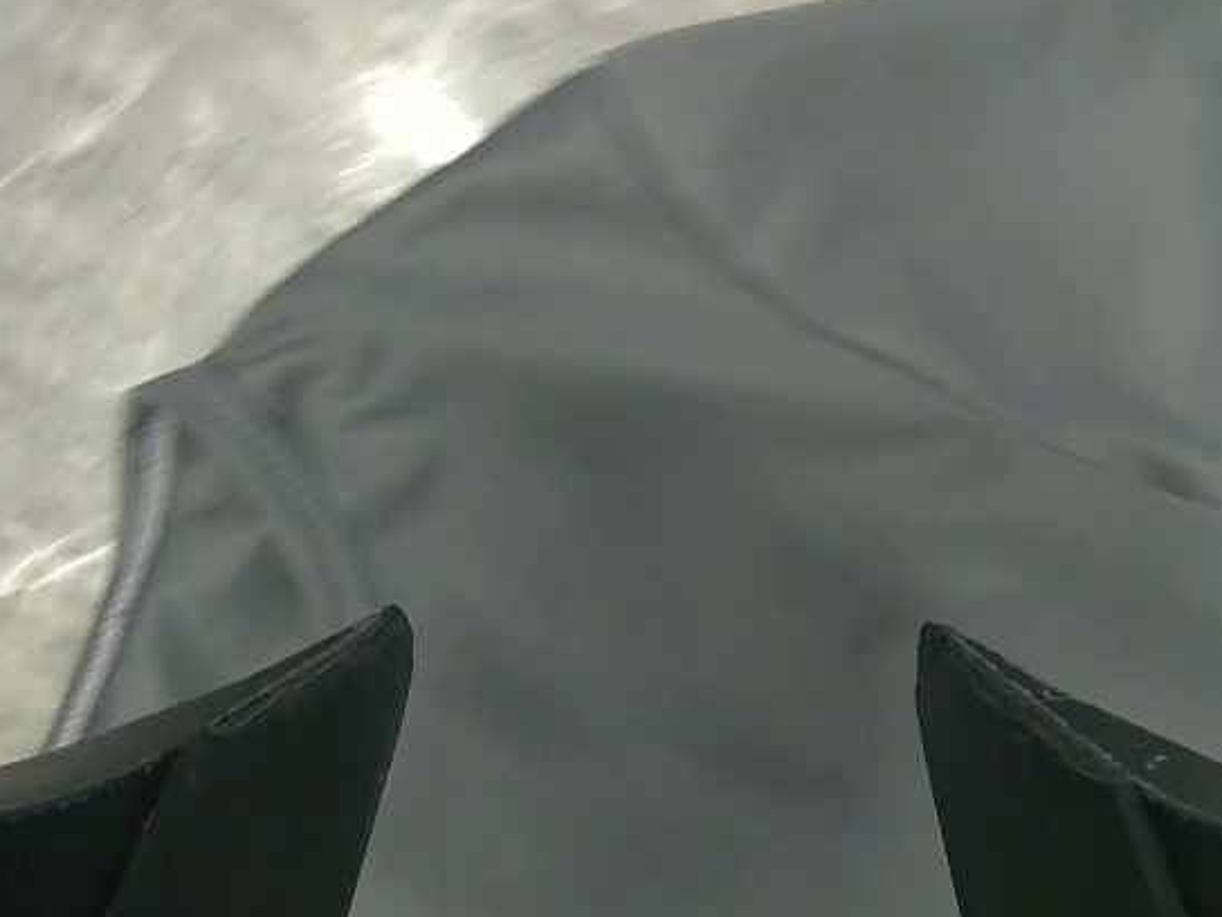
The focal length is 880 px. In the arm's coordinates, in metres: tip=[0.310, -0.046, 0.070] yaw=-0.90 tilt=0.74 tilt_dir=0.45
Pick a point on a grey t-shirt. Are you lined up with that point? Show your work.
Grey t-shirt: at (856, 320)
Going straight down, the gripper lands at: (623, 566)
Gap right in the picture ≈ 0.055 m
Gap up in the picture ≈ 0.058 m
Picture right, in the arm's axes = (cos(yaw), sin(yaw)) = (cos(-0.90), sin(-0.90)) = (0.622, -0.783)
Picture up, in the arm's axes = (-sin(yaw), cos(yaw)) = (0.783, 0.622)
Move = gap right × picture right + gap up × picture up = 0.055 × (0.622, -0.783) + 0.058 × (0.783, 0.622) = (0.080, -0.007) m
Goal = tip + move = (0.310, -0.046) + (0.080, -0.007) = (0.390, -0.053) m
Length of the move = √(0.080² + (-0.007)²) = 0.080 m
Lined up (within 0.02 m)? 0.080 ≥ 0.02, so no
